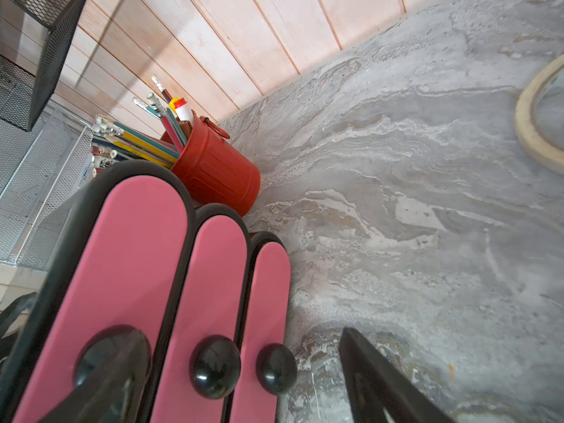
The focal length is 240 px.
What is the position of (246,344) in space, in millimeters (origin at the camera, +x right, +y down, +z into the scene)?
(-26, 87, 165)

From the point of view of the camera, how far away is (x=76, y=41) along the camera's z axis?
392 millimetres

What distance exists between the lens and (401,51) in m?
0.267

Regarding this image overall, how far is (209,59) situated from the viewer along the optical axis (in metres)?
0.400

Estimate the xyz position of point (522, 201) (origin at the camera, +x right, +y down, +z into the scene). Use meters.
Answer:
(0.145, -0.006, 0.170)

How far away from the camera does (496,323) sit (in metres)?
0.156

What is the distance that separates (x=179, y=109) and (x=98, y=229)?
0.613 ft

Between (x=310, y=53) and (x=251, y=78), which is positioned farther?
(x=251, y=78)

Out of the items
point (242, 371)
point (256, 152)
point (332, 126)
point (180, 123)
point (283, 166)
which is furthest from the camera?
point (256, 152)

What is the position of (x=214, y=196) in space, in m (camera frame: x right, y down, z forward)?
(-0.083, -0.017, 0.274)

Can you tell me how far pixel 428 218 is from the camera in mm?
195

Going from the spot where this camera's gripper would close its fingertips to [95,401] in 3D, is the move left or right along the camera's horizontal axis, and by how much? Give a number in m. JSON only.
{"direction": "left", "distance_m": 0.036}

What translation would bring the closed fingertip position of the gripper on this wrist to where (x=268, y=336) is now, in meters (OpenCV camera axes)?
(0.002, 0.043, 0.094)

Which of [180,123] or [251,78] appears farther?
[251,78]

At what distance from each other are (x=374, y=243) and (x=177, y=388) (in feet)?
0.556

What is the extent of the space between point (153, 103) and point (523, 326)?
30.8cm

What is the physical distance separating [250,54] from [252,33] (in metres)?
0.031

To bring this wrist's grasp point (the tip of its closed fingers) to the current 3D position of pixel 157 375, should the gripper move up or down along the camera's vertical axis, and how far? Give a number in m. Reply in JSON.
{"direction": "down", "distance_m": 0.022}

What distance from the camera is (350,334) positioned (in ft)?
0.301

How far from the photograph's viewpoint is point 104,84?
1.551ft

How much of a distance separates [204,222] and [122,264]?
5.1 centimetres

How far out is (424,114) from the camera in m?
0.227

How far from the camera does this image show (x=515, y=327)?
0.496 ft

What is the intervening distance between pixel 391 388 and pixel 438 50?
277 mm

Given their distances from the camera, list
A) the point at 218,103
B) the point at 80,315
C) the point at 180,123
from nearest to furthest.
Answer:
the point at 80,315 < the point at 180,123 < the point at 218,103

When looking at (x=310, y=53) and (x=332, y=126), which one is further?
(x=310, y=53)

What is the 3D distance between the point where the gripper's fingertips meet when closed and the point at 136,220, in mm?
70
